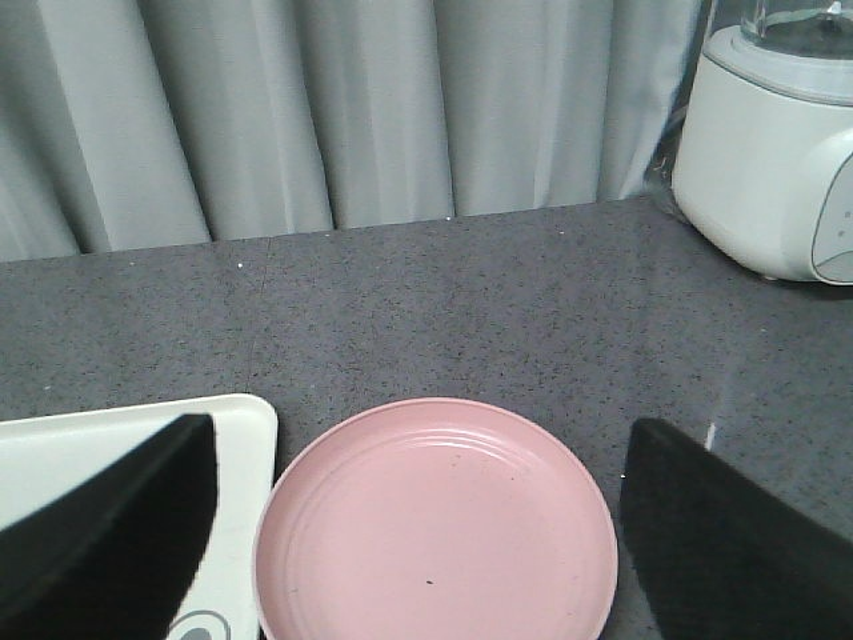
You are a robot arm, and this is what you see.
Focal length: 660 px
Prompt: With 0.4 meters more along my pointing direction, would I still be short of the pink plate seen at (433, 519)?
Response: no

